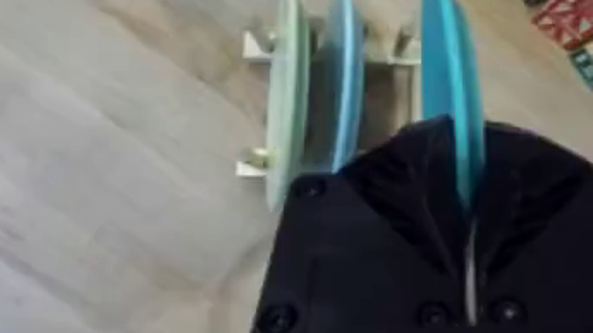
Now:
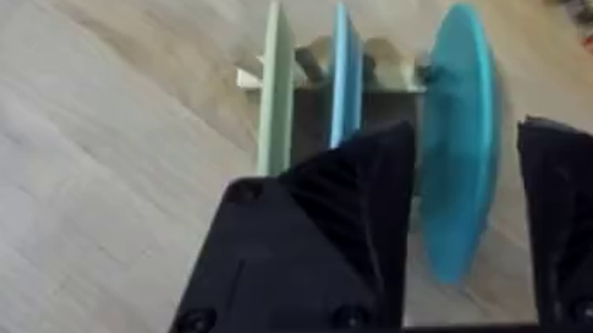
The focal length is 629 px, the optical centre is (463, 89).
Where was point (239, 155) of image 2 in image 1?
[246, 120]
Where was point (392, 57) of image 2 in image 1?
[377, 34]
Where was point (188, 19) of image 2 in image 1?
[198, 7]
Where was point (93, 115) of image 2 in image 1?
[117, 90]
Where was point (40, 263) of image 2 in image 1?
[74, 219]
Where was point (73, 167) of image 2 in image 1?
[100, 135]
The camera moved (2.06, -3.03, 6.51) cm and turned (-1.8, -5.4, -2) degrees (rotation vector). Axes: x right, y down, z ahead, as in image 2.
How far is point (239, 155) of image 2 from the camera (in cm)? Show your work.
Same point in image 1: (246, 120)
Lens distortion: small
Corrected for the turn = (246, 120) rotated by (1.8, 5.4, 2) degrees = (310, 93)
Parallax in x = 310 - 239 = 71 px
Pixels from centre = 310 - 463 = -153 px
Depth = (focal length * move right - pixels from centre * move ahead) / parallax = (629 * 2.06 - (-153) * 6.51) / 71 = (1295.74 - (-996.03)) / 71 = 2291.77 / 71 = 32.3 cm
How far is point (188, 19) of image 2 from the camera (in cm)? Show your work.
Same point in image 1: (198, 7)
Lens distortion: small
Corrected for the turn = (198, 7) rotated by (1.8, 5.4, 2) degrees = (267, -18)
Parallax in x = 267 - 188 = 79 px
Pixels from centre = 267 - 463 = -196 px
Depth = (focal length * move right - pixels from centre * move ahead) / parallax = (629 * 2.06 - (-196) * 6.51) / 79 = (1295.74 - (-1275.96)) / 79 = 2571.7 / 79 = 32.6 cm
